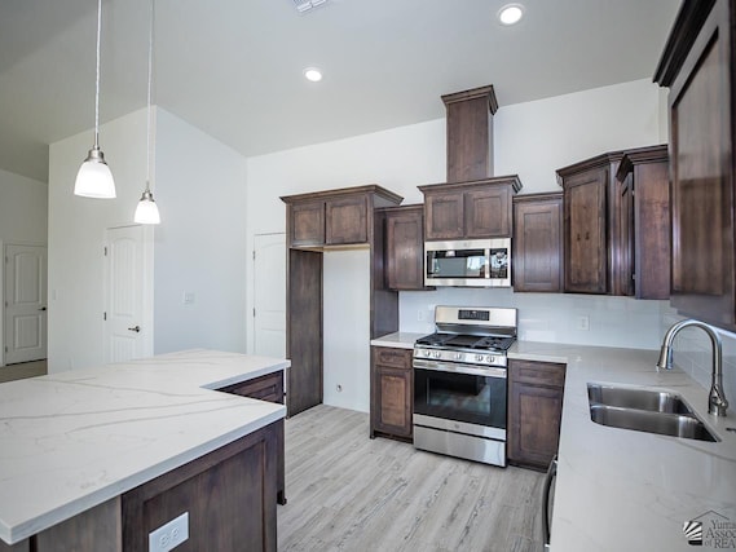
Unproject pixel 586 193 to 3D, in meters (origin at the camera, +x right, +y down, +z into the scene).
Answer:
(1.57, -0.59, 2.76)

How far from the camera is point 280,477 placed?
2.49 meters

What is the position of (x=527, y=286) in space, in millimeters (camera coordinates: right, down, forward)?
(1302, 85, 3142)

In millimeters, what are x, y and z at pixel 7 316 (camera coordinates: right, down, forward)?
(-6029, 670, 6334)

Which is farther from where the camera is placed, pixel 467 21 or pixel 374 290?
pixel 374 290

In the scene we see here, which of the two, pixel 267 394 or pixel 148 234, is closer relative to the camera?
pixel 267 394

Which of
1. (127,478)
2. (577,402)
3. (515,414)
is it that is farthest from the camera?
(515,414)

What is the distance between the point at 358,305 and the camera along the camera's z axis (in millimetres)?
4284

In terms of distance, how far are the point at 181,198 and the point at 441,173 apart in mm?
2829

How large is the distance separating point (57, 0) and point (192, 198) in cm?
195

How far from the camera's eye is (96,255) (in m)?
4.55

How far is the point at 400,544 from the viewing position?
7.11 ft

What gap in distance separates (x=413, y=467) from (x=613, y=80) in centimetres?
350

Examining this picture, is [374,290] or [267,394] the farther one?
[374,290]

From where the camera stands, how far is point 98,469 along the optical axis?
1.08 m

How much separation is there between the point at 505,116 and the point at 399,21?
144 cm

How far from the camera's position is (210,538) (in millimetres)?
1346

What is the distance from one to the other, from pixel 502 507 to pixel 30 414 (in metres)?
2.62

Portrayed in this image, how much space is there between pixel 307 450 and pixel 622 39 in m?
3.99

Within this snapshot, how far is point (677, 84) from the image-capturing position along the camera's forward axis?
110 centimetres

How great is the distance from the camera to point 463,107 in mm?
3443

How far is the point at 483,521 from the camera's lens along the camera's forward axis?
93.2 inches

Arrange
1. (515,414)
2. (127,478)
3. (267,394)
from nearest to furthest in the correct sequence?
1. (127,478)
2. (267,394)
3. (515,414)
